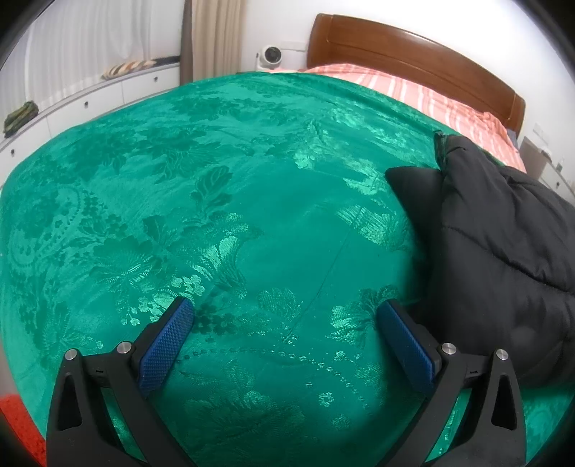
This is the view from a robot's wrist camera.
Compare the depth of the point at (279, 46) and the point at (415, 347). Which is farther?
=> the point at (279, 46)
Determine whether the point at (112, 213) is positioned farther from the camera than the point at (257, 381). (yes/no)
=> yes
Does the point at (120, 232) appear closer to the camera than the point at (240, 52) in this picture? (yes/no)
=> yes
How far from the camera would you say the point at (431, 368) is in centimeters?
=> 5.5cm
